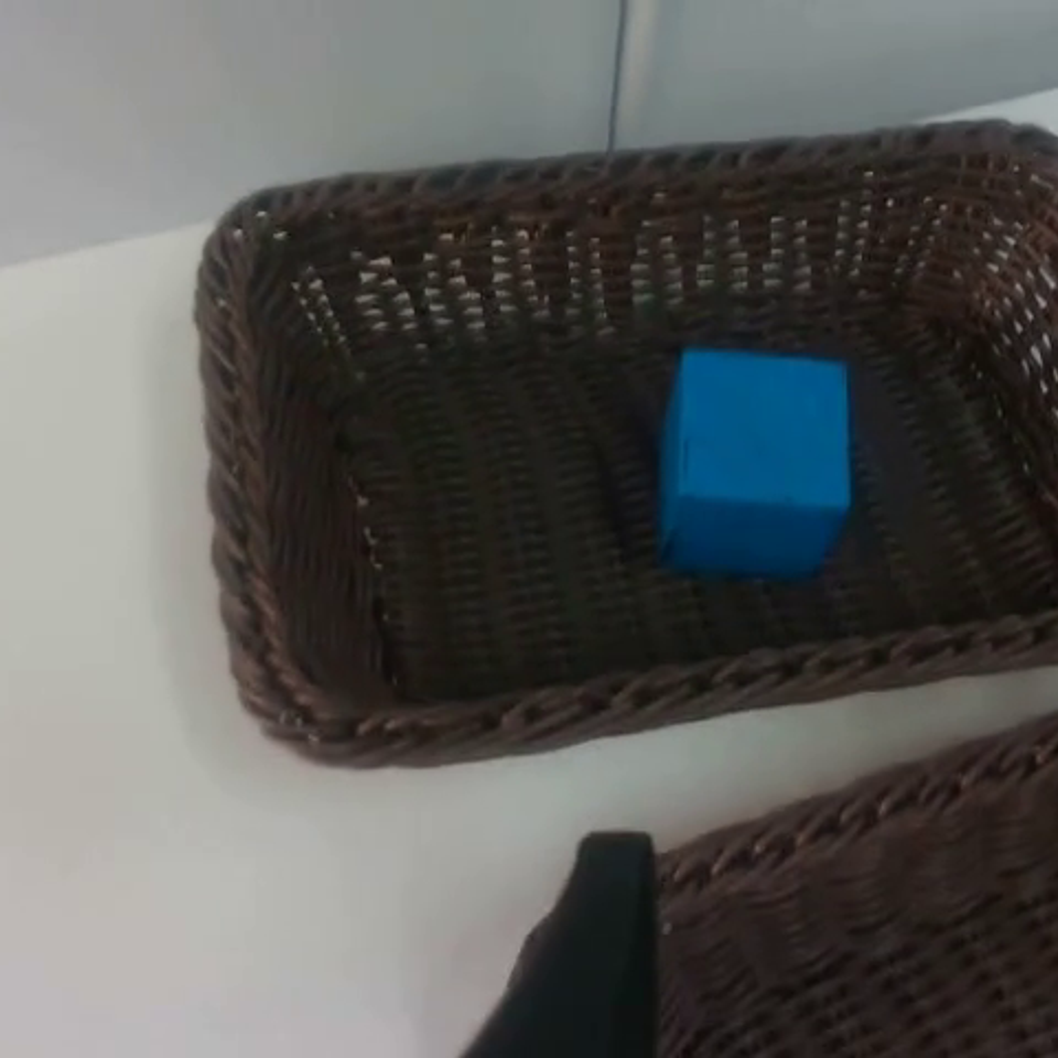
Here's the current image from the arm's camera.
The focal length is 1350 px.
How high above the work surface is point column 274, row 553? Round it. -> ~7 cm
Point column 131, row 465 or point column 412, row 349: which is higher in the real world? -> Point column 412, row 349
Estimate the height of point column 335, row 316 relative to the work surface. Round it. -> ~4 cm
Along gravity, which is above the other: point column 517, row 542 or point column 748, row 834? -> Point column 748, row 834
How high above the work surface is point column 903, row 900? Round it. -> ~3 cm
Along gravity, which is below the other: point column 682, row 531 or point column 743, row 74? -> Point column 743, row 74
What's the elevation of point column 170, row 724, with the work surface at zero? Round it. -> ~0 cm
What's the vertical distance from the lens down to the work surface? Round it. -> ~39 cm
